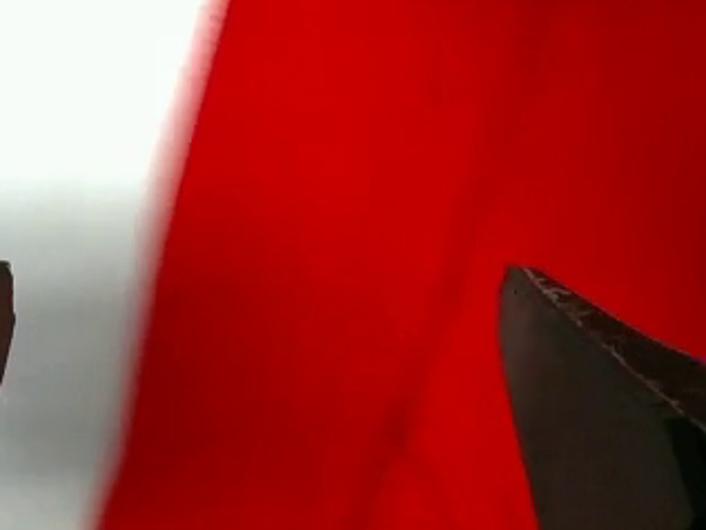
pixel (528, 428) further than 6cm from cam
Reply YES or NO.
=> YES
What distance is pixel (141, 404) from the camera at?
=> 30.1cm
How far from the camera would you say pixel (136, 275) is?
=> 30.1cm
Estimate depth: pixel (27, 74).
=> 27.6cm
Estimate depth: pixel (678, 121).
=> 32.9cm
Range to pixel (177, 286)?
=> 29.4cm
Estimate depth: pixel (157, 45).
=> 28.7cm
